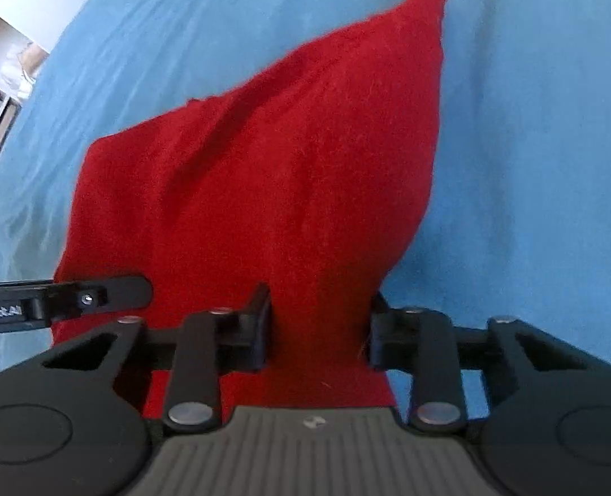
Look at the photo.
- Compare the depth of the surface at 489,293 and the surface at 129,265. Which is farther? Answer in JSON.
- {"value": "surface at 129,265"}
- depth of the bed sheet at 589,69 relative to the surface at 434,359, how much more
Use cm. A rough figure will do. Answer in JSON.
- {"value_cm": 5}
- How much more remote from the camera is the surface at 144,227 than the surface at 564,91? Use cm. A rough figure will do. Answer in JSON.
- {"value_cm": 6}
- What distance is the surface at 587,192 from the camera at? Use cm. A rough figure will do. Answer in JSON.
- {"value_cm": 12}
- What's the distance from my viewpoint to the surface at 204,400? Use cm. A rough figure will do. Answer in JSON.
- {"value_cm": 7}
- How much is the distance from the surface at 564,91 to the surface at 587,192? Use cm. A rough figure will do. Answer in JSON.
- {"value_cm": 5}
